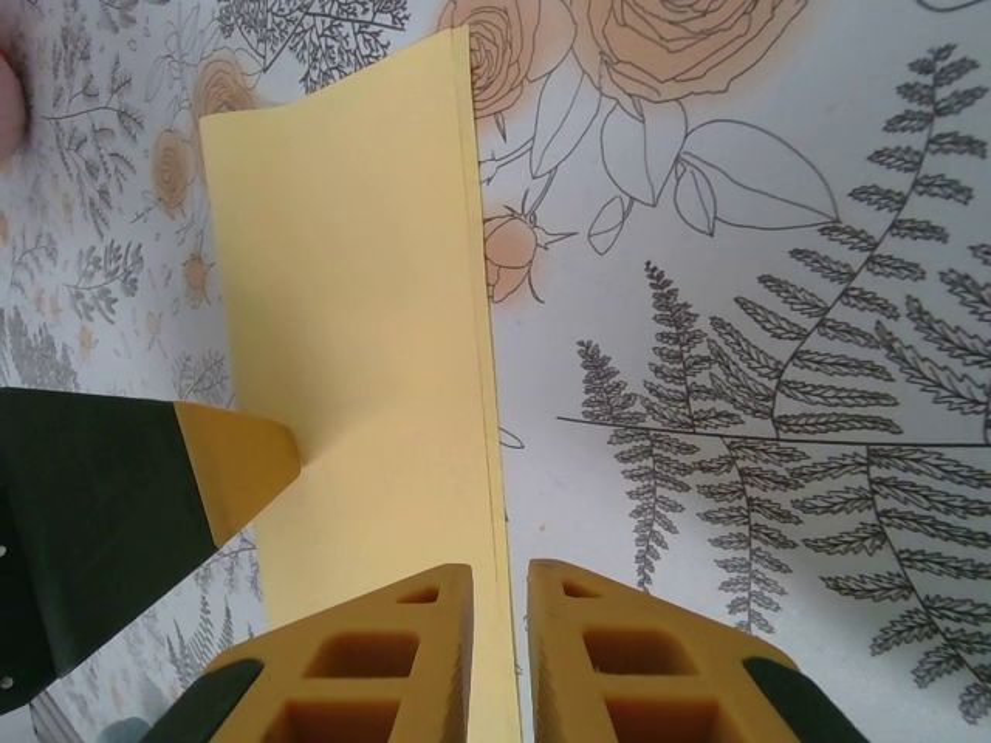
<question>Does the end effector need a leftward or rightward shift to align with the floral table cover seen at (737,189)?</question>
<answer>My answer: right.</answer>
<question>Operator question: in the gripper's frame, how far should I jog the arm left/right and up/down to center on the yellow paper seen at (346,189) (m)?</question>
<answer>Shift 0.038 m to the left and 0.046 m up.</answer>
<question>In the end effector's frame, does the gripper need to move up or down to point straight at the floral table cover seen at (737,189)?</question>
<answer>It's up in the gripper's frame.</answer>
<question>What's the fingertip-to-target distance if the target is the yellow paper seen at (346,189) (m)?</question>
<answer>0.104 m from the fingertips.</answer>
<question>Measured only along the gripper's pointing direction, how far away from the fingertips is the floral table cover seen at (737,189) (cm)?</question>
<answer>The floral table cover seen at (737,189): 2.5 cm.</answer>
